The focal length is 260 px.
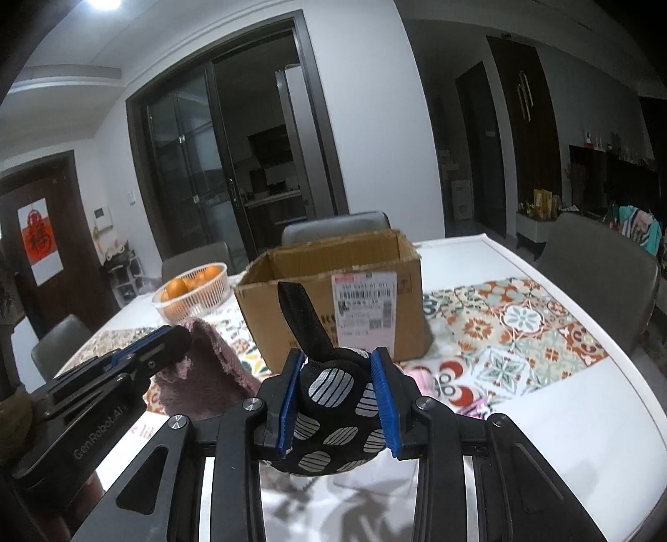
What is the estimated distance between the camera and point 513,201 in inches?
82.82

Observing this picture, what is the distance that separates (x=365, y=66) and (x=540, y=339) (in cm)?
159.9

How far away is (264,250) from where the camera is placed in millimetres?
3613

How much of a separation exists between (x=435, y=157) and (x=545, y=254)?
106.9cm

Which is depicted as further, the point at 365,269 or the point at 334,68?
the point at 334,68

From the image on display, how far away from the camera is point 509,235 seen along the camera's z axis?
92.52 inches

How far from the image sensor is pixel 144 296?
0.904m

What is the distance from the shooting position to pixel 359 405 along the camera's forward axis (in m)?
0.107

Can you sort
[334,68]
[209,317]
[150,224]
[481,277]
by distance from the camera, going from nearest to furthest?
1. [481,277]
2. [209,317]
3. [334,68]
4. [150,224]

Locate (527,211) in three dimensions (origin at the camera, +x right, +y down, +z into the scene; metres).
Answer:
(1.788, -0.712, 1.855)

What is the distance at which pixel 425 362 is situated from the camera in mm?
336

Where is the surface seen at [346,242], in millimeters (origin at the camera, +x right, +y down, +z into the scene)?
(15, -74, 419)

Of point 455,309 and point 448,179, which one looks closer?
point 455,309

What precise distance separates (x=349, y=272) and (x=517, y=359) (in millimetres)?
266

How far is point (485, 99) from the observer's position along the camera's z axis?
194.3cm

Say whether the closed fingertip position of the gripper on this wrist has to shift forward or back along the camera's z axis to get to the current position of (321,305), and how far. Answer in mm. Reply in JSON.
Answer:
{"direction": "forward", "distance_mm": 179}

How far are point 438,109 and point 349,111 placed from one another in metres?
2.553

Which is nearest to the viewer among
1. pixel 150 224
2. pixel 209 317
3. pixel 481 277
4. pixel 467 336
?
pixel 467 336

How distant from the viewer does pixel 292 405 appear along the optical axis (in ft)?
0.287

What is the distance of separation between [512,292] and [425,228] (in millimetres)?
1180

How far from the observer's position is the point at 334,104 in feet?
4.024

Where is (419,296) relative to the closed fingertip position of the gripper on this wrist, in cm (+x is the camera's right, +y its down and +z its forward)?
(9.7, -2.6, 16.7)

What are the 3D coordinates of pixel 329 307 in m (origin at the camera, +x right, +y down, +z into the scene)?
(-0.010, 0.025, 0.309)

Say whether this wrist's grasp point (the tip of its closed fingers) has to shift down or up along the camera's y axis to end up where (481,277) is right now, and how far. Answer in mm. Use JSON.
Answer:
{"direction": "up", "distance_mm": 59}

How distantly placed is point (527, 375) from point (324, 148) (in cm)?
149.3

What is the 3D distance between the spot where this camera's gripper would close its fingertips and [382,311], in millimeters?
186

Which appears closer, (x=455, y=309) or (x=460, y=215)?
(x=455, y=309)
